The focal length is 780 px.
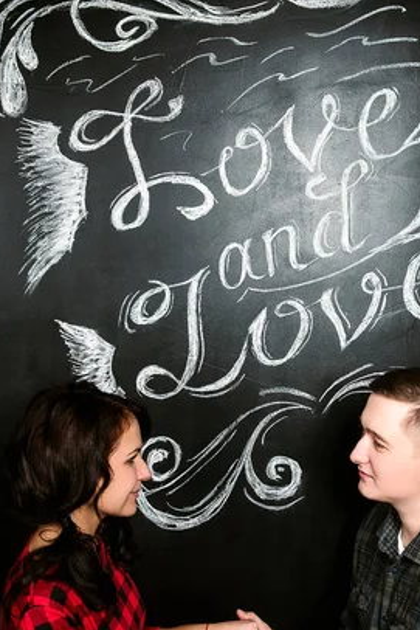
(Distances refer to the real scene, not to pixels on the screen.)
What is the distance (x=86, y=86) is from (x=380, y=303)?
120 cm

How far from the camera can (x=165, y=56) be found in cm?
261

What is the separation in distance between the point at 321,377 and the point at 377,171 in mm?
693

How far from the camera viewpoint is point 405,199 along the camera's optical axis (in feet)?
8.24

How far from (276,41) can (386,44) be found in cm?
35

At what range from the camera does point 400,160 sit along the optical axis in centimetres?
252

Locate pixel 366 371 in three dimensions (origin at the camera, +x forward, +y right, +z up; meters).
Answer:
(2.54, 0.52, -0.19)

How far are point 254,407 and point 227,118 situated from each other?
0.95 m

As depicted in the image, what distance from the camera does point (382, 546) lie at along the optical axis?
6.60ft

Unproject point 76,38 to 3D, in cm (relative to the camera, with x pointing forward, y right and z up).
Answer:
(264, -44, 91)

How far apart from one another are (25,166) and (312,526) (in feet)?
5.05

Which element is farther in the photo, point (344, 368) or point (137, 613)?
point (344, 368)

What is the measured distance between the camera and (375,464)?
6.36 feet

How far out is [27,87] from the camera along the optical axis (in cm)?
265

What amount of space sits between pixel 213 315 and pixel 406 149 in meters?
0.82

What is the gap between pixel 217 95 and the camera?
258cm

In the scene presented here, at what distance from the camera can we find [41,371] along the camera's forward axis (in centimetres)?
264

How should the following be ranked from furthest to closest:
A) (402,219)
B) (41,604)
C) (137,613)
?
(402,219)
(137,613)
(41,604)

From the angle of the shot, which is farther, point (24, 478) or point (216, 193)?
point (216, 193)

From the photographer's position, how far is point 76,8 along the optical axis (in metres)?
2.64

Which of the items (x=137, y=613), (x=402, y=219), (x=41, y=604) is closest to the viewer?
(x=41, y=604)

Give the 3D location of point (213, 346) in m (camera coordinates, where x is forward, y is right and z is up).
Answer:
(2.59, 0.01, -0.11)

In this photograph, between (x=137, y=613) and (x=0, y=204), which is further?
(x=0, y=204)
